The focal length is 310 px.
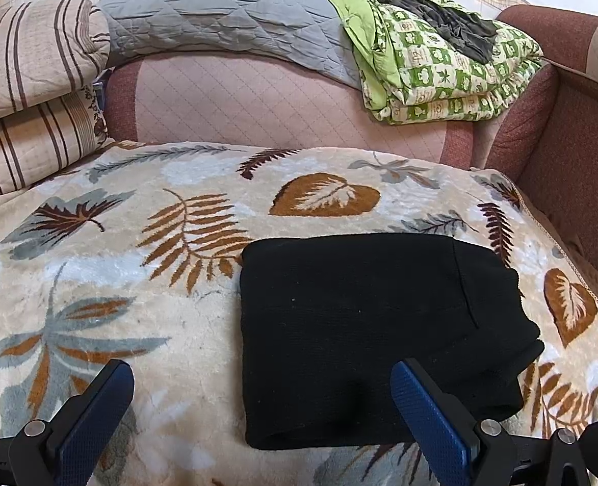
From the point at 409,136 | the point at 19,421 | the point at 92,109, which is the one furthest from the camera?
the point at 409,136

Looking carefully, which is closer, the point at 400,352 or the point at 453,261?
the point at 400,352

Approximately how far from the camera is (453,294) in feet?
0.66

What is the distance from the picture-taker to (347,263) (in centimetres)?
20.4

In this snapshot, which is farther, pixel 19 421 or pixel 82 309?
pixel 82 309

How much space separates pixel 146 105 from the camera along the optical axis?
1.675ft

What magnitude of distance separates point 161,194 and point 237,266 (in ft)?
0.51

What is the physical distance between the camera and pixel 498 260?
224mm

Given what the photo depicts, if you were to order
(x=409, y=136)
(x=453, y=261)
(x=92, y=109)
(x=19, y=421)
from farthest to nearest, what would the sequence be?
1. (x=409, y=136)
2. (x=92, y=109)
3. (x=453, y=261)
4. (x=19, y=421)

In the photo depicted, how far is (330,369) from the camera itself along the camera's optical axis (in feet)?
0.47

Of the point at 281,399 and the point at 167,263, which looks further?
the point at 167,263

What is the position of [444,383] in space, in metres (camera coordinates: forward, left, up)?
(0.141, -0.079, -0.071)

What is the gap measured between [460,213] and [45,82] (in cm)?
56.6

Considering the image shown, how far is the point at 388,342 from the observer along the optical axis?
0.16 metres

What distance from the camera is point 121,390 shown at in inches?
3.35

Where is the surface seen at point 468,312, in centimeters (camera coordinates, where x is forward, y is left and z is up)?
(19.2, -11.8, -4.4)

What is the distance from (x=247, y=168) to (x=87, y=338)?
0.32m

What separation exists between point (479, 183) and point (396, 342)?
1.677ft

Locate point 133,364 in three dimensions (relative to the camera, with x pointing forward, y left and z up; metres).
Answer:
(0.169, 0.103, -0.076)

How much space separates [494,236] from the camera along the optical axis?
0.39 meters

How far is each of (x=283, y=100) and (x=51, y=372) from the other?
535mm

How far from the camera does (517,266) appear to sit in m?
0.34

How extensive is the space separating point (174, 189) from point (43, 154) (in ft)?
0.69
